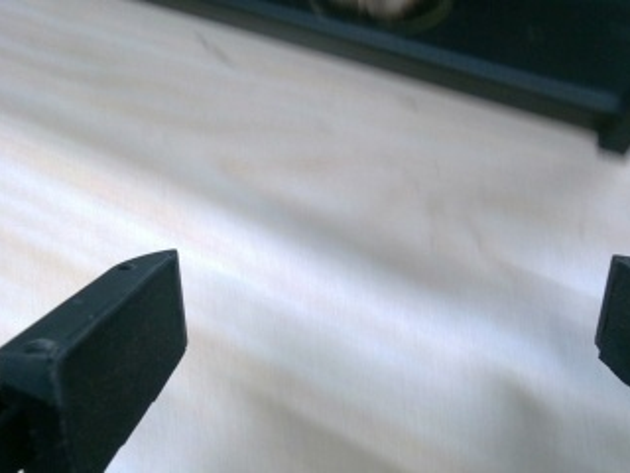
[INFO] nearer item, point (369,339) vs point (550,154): point (369,339)
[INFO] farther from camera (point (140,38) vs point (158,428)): point (140,38)
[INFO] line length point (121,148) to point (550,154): 163 millimeters
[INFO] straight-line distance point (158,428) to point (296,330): 44 millimeters
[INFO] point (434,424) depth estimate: 110 millimeters
